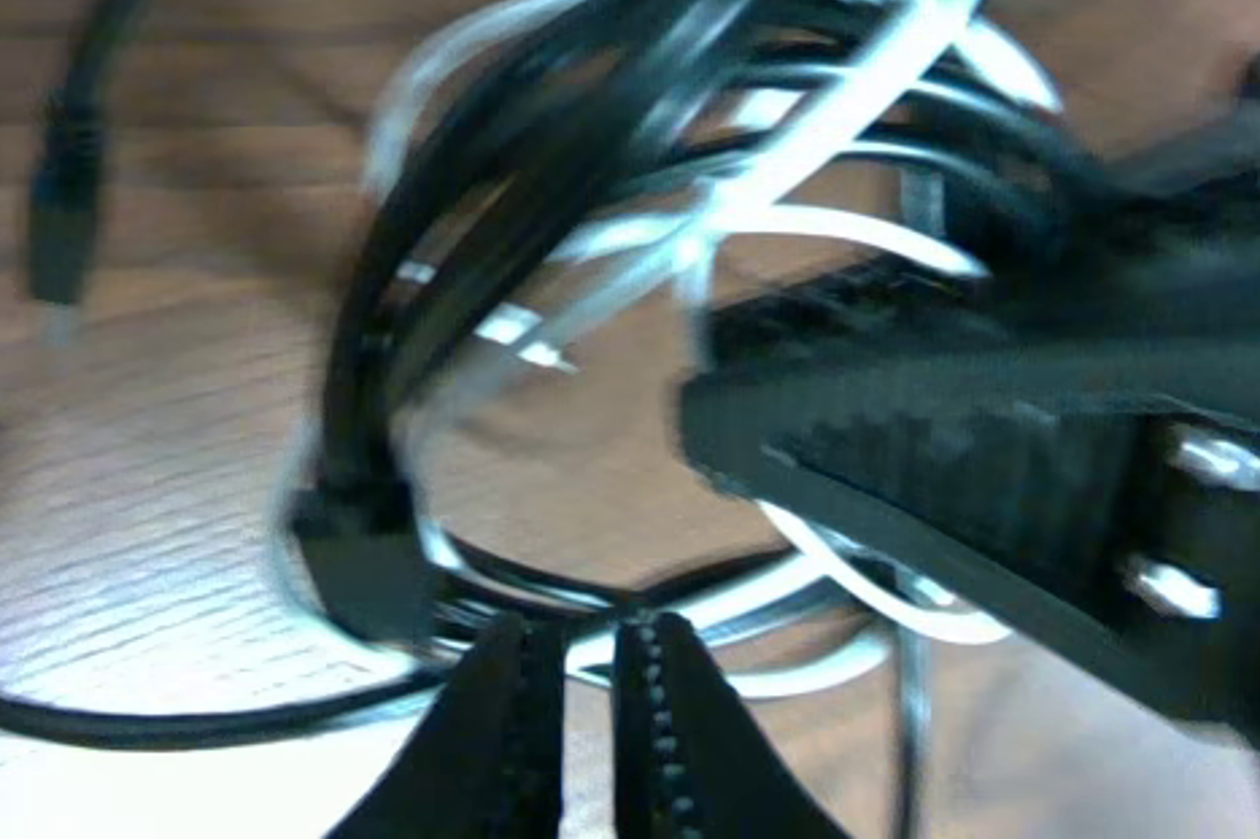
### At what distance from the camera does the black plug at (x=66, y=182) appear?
approx. 180 mm

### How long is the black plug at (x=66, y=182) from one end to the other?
approx. 49 mm

